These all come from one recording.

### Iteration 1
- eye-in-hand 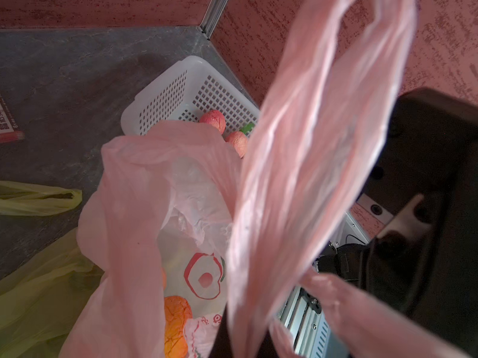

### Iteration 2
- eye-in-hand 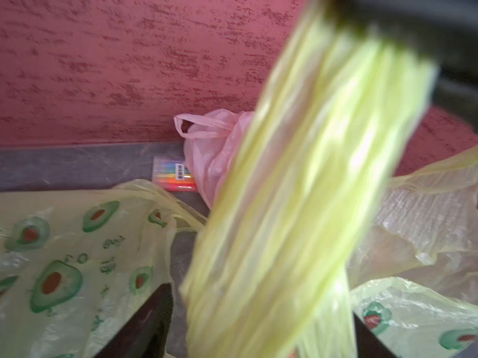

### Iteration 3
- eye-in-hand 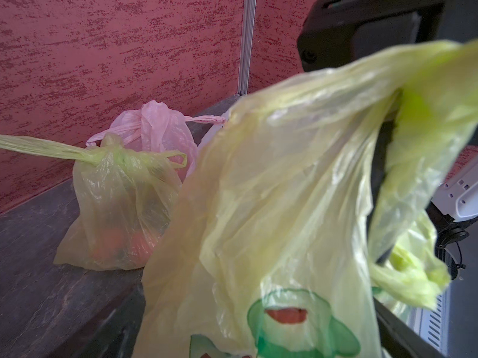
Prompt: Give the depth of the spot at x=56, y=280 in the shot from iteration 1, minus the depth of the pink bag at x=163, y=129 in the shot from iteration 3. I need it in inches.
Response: -7.6 inches.

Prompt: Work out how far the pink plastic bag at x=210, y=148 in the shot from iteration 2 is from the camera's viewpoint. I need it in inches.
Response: 17.2 inches.

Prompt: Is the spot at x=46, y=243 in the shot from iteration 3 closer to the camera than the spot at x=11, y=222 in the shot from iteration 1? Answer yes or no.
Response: No.

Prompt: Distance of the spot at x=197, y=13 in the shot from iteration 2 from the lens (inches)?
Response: 15.3 inches.

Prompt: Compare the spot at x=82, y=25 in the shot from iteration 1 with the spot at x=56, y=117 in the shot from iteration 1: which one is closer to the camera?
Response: The spot at x=56, y=117 in the shot from iteration 1.

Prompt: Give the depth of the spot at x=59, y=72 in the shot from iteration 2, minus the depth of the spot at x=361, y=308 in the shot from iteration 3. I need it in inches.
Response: 12.6 inches.

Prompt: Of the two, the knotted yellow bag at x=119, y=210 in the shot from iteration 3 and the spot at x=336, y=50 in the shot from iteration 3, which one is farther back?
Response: The knotted yellow bag at x=119, y=210 in the shot from iteration 3.

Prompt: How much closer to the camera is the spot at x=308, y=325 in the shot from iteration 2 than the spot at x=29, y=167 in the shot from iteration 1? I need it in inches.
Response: 9.3 inches.

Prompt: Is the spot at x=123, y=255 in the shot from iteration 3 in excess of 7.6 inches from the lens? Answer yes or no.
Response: Yes.

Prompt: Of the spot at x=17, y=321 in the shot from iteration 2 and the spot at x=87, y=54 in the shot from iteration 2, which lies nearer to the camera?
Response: The spot at x=17, y=321 in the shot from iteration 2.

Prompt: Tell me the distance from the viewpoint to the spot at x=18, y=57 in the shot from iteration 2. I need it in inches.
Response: 13.7 inches.

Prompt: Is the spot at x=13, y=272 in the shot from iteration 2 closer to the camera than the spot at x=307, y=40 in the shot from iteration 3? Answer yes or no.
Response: No.

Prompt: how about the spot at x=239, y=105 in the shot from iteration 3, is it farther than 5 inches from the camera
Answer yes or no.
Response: No.

